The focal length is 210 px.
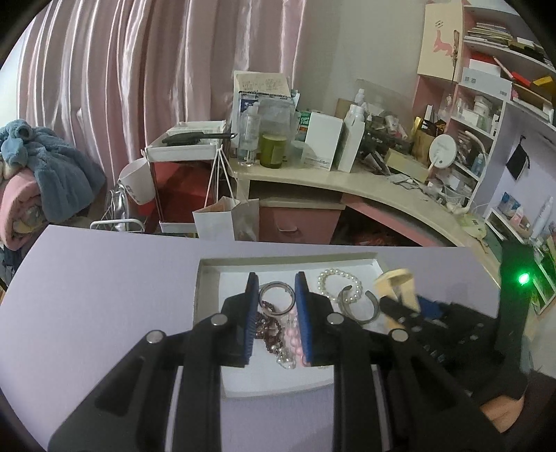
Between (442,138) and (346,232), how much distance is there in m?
0.68

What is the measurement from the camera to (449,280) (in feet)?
1.13

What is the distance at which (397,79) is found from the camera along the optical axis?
0.78 metres

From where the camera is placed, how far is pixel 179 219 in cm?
62.6

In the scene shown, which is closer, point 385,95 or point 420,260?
point 420,260

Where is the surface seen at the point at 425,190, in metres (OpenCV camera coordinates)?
(0.636, -0.159, 0.748)

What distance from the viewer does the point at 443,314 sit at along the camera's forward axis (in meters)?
0.15

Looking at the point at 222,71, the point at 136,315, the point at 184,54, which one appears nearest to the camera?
the point at 136,315

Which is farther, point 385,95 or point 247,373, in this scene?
point 385,95

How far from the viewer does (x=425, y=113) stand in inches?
34.54

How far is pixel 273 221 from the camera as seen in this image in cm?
72.2

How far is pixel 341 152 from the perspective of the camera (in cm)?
69.9

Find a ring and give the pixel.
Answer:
[277, 296]

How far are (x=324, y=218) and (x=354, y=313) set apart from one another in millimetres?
506

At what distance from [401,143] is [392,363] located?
109.9cm

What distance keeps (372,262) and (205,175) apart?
0.57 m

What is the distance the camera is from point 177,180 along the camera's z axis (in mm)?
606

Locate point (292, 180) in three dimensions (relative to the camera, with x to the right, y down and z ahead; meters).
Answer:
(0.046, -0.138, 0.620)
